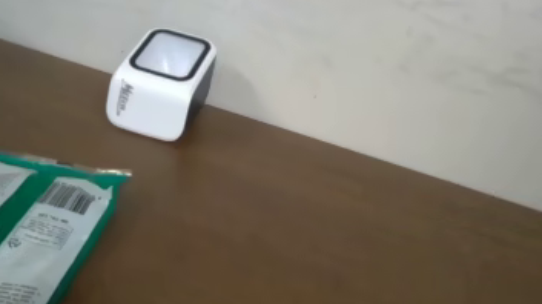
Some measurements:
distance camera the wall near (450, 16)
21.9 in
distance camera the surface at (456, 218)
21.5 in
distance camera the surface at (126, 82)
20.6 in
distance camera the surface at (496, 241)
20.5 in
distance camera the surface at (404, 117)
24.1 in
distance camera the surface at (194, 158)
20.7 in
